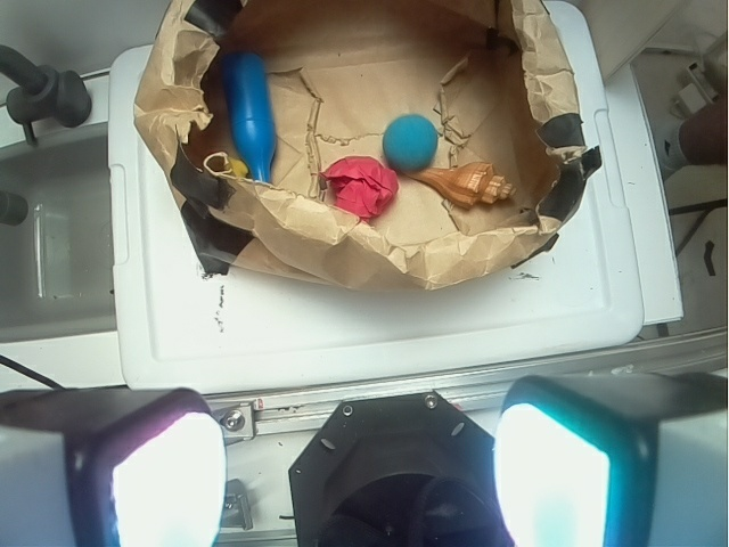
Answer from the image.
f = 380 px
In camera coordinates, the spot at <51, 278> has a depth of 0.325 m.
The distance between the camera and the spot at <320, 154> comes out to 0.301 m.
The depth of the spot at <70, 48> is 0.304 m.
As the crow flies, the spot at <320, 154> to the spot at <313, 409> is 0.203 m.
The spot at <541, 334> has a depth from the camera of 0.289 m.
